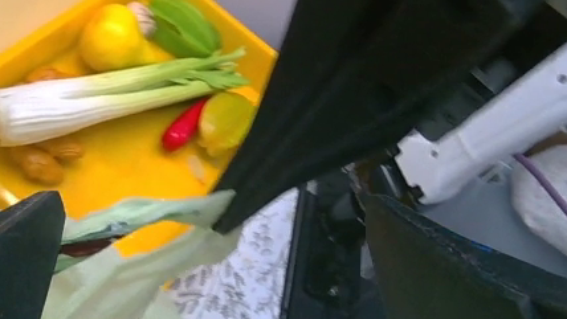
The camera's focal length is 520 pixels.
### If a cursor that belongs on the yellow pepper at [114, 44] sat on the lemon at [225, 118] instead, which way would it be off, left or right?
right

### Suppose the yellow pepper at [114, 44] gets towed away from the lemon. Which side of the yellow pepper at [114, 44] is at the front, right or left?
left

